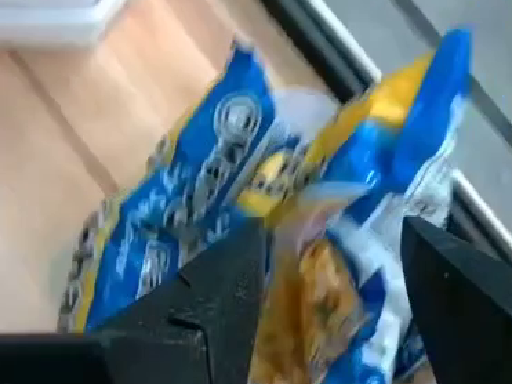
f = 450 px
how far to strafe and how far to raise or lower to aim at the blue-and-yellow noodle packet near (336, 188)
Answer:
Left by 0.3 cm; up by 0.8 cm
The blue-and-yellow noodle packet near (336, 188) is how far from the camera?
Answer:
12.2 cm
